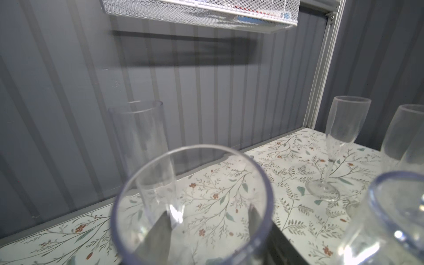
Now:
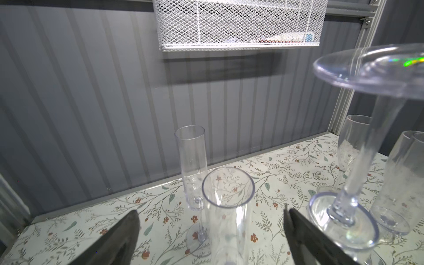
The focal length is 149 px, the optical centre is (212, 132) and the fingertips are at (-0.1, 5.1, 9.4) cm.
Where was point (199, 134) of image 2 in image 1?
[150, 106]
